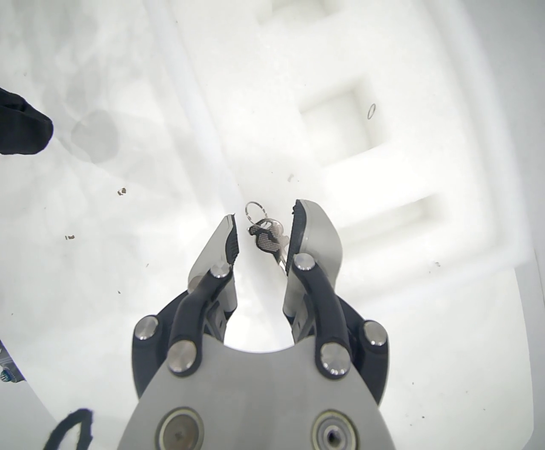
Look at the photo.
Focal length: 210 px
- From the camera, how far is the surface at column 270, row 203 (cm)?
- I'd say 15.2 cm.
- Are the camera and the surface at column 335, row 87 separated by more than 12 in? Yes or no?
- no
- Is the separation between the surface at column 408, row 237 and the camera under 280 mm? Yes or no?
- yes
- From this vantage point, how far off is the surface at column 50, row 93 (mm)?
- About 188 mm from the camera.
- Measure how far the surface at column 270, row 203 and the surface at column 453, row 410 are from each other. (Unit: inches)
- Around 12.2 in, point to point.
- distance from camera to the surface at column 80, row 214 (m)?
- Around 0.202 m.
